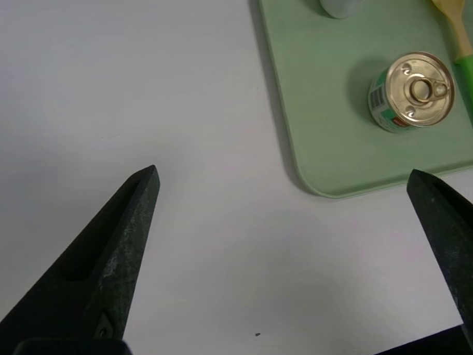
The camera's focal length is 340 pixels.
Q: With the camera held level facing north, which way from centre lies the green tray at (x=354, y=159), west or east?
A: east
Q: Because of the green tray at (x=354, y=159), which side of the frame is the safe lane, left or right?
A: left
